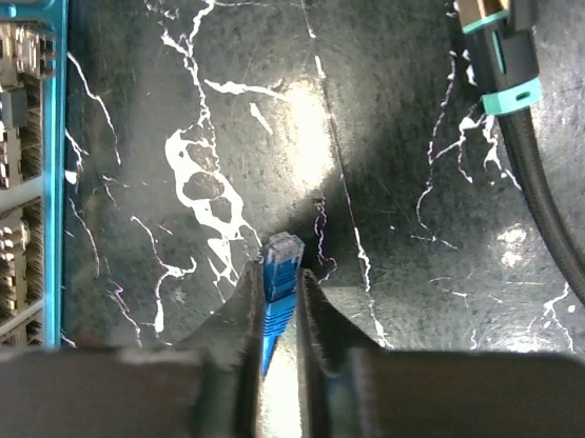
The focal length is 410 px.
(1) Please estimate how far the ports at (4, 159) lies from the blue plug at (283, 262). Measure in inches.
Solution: approx. 4.1 inches
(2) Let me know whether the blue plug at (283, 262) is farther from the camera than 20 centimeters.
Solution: no
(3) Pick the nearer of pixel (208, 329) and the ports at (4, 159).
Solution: pixel (208, 329)
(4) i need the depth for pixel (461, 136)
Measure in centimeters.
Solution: approx. 11.5 centimeters
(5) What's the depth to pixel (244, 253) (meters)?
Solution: approx. 0.157 meters
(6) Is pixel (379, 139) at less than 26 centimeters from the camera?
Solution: yes
